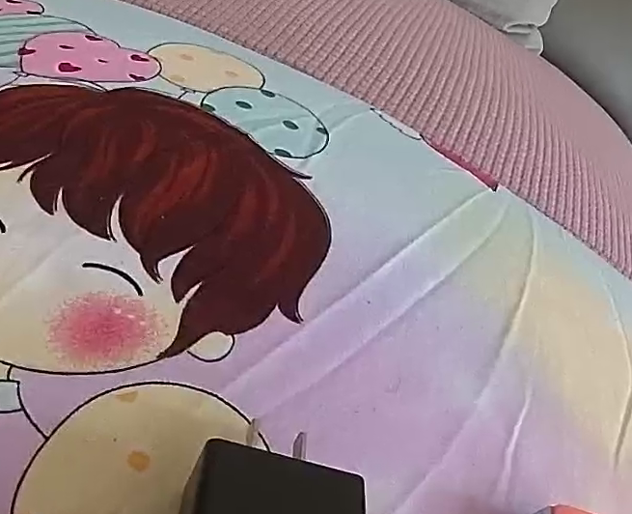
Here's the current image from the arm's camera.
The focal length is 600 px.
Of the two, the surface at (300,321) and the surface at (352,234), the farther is the surface at (352,234).
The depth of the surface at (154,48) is 28.2 cm.
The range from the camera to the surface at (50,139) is 19.4 cm.
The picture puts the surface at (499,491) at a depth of 16.8 cm.
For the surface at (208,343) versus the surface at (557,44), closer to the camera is the surface at (208,343).
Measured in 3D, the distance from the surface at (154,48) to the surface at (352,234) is 14.7 cm.
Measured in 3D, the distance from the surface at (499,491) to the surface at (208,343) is 9.9 cm.
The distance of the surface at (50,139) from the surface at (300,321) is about 10.9 cm.
